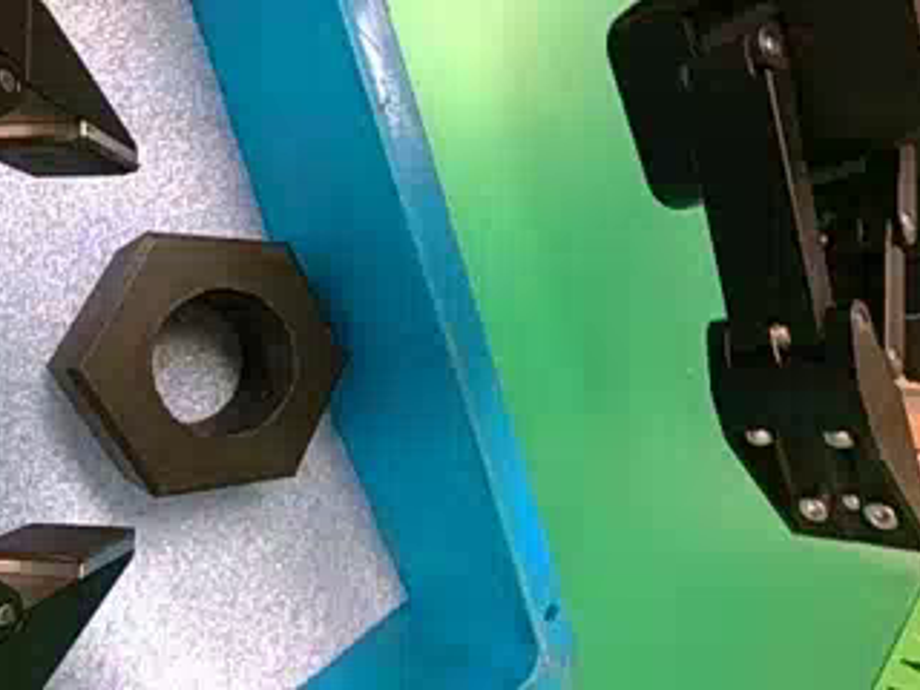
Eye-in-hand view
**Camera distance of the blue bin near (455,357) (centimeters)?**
21.7 cm

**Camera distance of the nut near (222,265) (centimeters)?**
22.7 cm

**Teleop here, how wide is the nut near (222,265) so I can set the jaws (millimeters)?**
94 mm

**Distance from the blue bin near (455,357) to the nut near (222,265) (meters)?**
0.091 m

